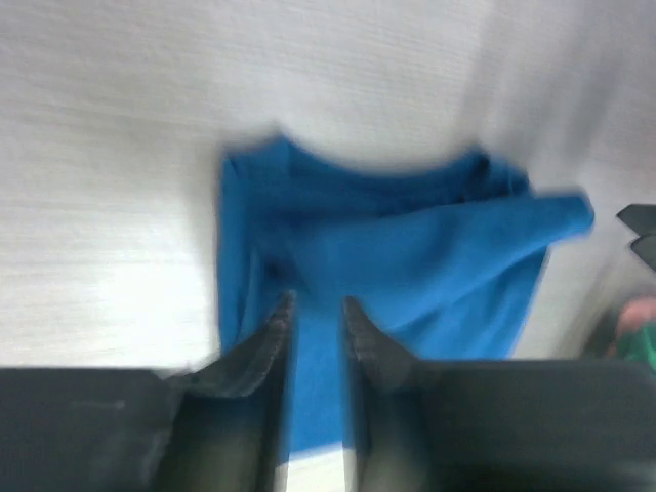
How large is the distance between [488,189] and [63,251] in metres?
0.255

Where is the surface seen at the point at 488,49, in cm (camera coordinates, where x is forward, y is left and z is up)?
(23.7, -9.5, 11.8)

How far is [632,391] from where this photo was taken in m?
0.033

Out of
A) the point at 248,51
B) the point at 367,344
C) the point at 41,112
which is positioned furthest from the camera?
the point at 248,51

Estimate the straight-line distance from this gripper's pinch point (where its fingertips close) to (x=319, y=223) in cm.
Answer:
8.0

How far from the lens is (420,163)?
0.250m

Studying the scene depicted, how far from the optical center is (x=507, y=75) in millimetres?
252

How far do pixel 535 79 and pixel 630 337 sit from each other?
35.3cm

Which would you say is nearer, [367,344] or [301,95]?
[367,344]

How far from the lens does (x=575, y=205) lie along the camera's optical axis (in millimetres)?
238

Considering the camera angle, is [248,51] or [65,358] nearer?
[248,51]

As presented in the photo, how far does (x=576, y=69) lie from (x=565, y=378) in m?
0.316

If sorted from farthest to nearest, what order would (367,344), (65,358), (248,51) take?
1. (65,358)
2. (248,51)
3. (367,344)

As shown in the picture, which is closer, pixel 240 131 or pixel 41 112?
pixel 41 112

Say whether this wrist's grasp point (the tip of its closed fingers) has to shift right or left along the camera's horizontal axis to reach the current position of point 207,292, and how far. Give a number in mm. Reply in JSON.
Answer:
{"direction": "left", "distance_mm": 64}

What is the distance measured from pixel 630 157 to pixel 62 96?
0.421m

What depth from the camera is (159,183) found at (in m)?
0.187

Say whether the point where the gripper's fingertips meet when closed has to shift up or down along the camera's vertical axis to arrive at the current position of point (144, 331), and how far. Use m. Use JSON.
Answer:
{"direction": "down", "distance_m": 0.026}

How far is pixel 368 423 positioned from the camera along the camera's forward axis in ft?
0.268

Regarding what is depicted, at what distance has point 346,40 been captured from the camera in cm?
19.8

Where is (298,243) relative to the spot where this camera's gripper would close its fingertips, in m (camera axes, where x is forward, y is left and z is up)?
(0.067, 0.013, 0.021)

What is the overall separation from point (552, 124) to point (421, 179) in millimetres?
118

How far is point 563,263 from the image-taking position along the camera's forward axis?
377 millimetres

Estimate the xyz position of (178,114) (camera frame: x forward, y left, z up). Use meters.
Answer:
(0.178, 0.067, 0.060)

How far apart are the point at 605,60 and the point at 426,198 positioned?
0.171m

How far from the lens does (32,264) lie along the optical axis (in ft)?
0.581

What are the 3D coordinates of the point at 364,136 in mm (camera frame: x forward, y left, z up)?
(225, -20, 62)
